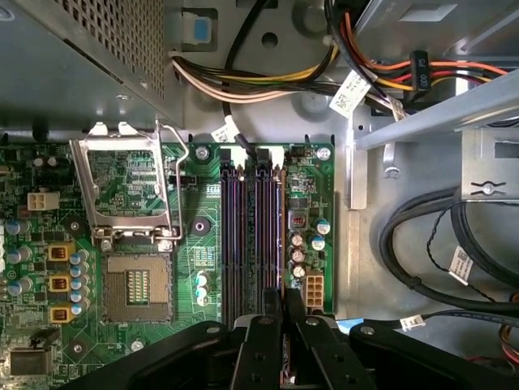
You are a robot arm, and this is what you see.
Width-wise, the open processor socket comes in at 3.9 cm.
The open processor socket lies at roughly 19.2 cm from the camera.
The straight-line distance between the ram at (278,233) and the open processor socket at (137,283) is 9.0 cm.
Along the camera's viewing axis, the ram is 18.3 cm out.
